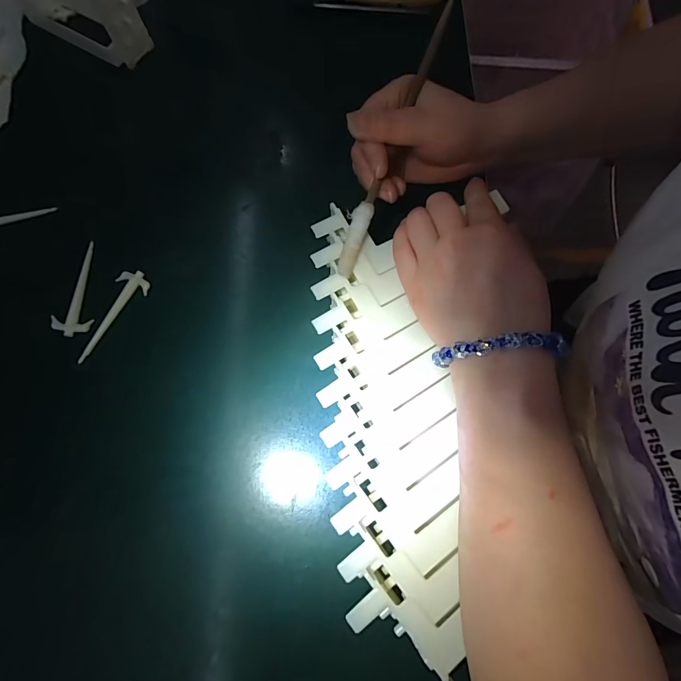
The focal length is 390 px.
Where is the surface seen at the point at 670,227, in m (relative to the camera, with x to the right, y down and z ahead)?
(0.175, -0.060, 0.206)

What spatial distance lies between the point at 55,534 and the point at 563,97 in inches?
23.80

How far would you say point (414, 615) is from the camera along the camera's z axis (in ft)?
0.733

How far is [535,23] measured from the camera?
82.2 cm

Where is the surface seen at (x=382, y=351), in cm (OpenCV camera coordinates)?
(2.9, 0.8, 26.8)

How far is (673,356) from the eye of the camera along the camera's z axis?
18.8 centimetres

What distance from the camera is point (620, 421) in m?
0.211

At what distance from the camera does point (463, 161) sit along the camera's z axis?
11.80 inches

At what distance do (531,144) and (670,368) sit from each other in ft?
0.663

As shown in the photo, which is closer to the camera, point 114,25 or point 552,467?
point 552,467

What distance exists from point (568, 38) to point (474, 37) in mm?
197

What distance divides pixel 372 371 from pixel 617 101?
0.875ft

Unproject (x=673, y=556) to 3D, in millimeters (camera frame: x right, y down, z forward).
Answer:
(158, 103, 184)

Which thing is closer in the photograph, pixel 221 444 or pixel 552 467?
pixel 552 467

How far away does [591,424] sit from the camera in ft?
0.831

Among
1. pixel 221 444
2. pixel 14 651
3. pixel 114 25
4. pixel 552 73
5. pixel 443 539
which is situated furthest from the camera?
pixel 552 73

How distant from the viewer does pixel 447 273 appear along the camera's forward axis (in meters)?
0.241

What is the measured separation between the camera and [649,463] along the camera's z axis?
193 mm

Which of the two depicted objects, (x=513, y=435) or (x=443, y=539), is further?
(x=443, y=539)

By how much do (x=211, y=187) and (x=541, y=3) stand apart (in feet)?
2.555

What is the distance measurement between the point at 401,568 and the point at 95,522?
358 mm

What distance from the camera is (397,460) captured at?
24.8 cm

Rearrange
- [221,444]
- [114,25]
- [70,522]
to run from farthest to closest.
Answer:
[221,444] > [70,522] > [114,25]
